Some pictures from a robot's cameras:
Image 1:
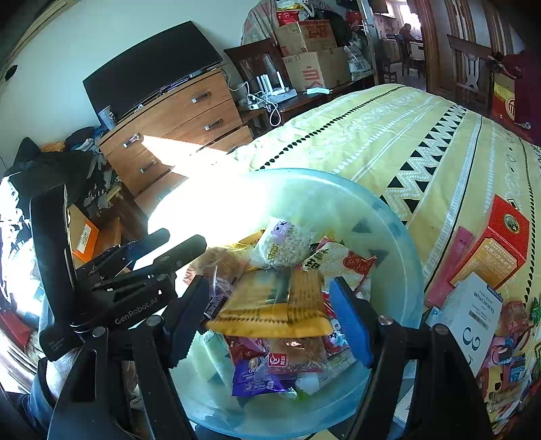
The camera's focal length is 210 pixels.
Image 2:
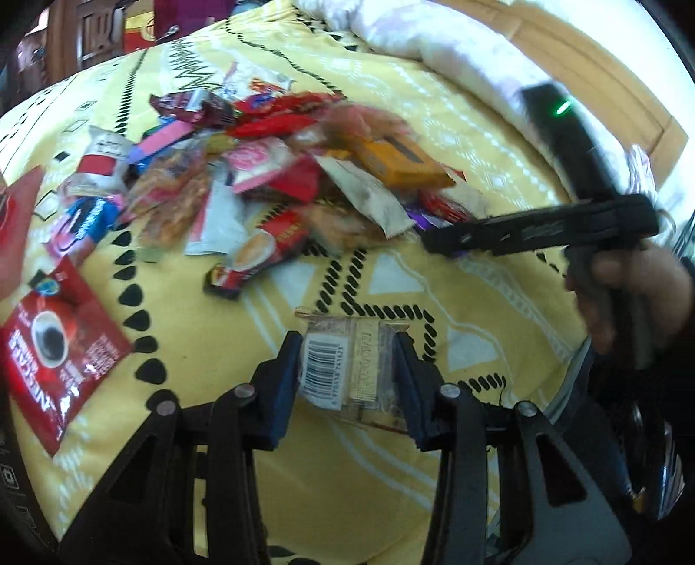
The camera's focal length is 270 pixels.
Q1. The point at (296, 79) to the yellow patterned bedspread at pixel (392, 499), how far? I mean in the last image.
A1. approx. 20.4 inches

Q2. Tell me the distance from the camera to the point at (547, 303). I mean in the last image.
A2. approx. 7.4 inches

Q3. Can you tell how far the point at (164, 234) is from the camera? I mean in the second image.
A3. approx. 5.8 inches

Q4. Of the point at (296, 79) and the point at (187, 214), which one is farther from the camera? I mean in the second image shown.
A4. the point at (296, 79)

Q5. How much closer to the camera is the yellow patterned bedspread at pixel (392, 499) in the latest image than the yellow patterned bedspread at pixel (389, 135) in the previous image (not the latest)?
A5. 16.0 inches

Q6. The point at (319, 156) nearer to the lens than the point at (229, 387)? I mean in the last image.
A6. no

